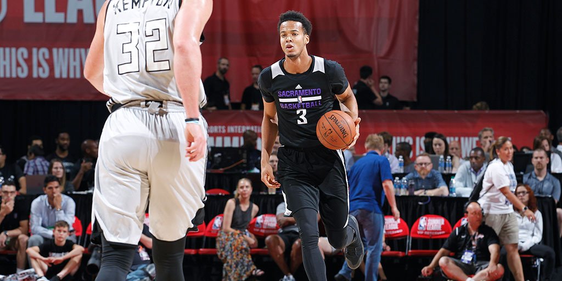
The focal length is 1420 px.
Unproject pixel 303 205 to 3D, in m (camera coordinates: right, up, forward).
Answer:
(0.16, -0.47, 10.32)

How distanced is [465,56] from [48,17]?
894cm

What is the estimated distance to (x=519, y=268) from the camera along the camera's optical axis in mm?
16703

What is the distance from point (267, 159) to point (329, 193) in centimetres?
60

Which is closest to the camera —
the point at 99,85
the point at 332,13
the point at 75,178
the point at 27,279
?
the point at 99,85

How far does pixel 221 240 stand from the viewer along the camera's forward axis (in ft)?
57.2

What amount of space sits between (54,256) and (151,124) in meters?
11.2

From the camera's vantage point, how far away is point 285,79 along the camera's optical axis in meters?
10.7

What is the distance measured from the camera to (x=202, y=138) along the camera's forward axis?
5.97 metres

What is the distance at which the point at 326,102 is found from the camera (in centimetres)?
1074

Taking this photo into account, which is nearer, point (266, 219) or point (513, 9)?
point (266, 219)

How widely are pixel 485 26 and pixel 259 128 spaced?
7.17 m

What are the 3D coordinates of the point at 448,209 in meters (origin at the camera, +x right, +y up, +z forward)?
(2.15, -0.89, 18.22)

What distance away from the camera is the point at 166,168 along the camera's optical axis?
20.6ft

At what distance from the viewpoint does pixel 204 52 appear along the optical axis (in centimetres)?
2795

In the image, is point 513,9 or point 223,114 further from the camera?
point 513,9

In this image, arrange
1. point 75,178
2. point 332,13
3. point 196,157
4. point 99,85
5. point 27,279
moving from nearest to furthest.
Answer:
point 196,157 < point 99,85 < point 27,279 < point 75,178 < point 332,13

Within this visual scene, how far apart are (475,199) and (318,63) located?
702 centimetres

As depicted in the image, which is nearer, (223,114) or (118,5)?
(118,5)

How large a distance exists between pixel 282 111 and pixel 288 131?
0.16 meters

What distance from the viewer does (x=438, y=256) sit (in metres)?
16.8

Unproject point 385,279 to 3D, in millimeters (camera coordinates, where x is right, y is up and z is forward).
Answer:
(1297, -1728, 17656)

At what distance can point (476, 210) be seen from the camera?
1677 centimetres
